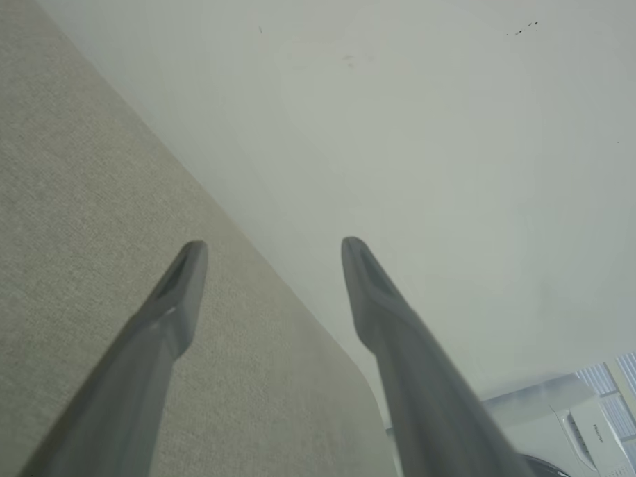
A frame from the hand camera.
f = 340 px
Let me check the distance from the point at <27, 242> to the point at <409, 121>.
A. 34 centimeters
B. 56 centimeters
B.

quick check: the point at <152, 413> or the point at <592, 41> closer to cam?
A. the point at <592, 41>
B. the point at <152, 413>
B.

How far would I have to move to get from the point at <13, 92> to the point at <582, 312> in a straight line?
A. 128 centimeters
B. 575 centimeters
C. 271 centimeters
D. 1219 centimeters
A.

Calculate the distance from the point at <531, 382> to the point at <152, 413>.
A. 144 centimeters
B. 16 centimeters
C. 70 centimeters
D. 34 centimeters
A.

From where this photo was taken, how far away is the point at <531, 382>?
A. 74 centimeters
B. 121 centimeters
B.

